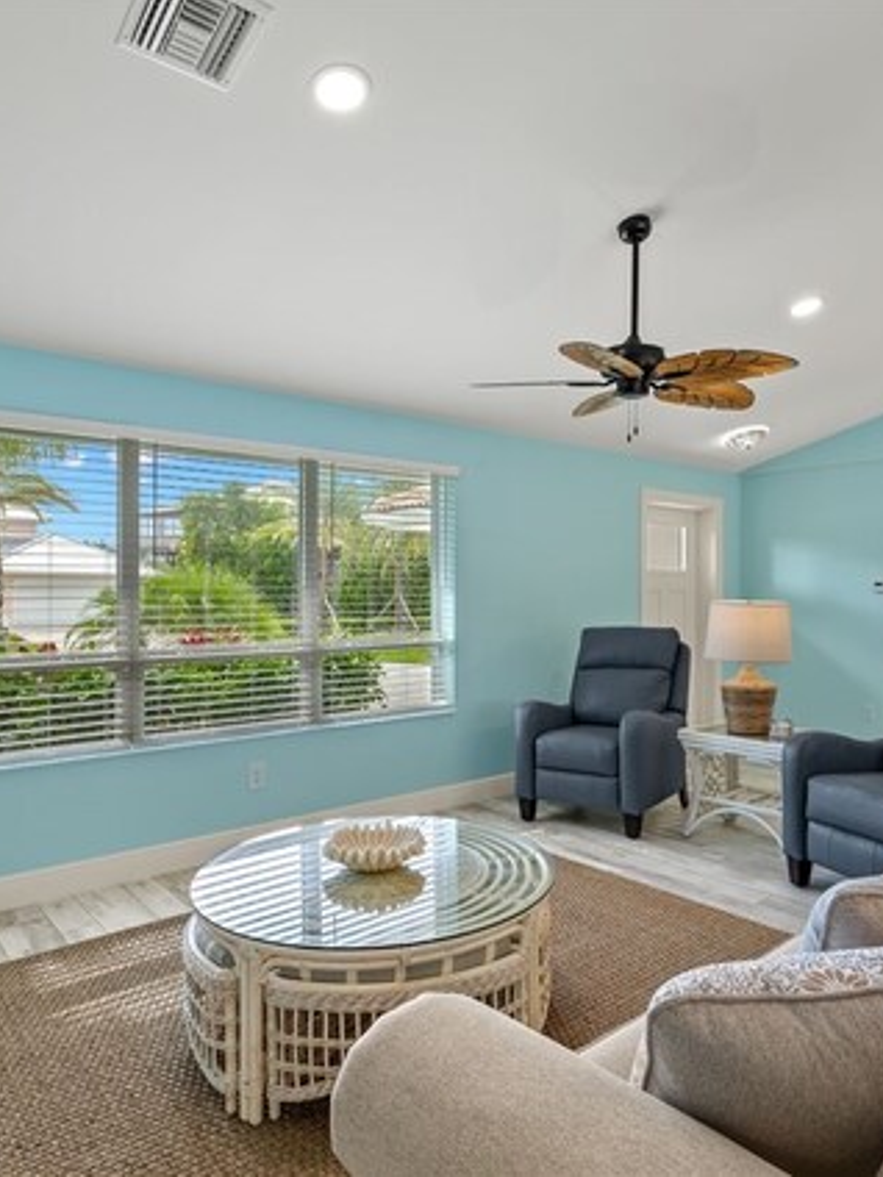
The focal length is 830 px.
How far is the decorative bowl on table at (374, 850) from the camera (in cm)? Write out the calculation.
Edge pixels: (323, 852), (426, 841)
Physical span ≈ 29.8 cm
Span in pixels = √((426 - 323)² + (852 - 841)²) = 104 px
Depth = focal length × physical span / span in pixels = 830 × 29.8 / 104 = 237.8 cm
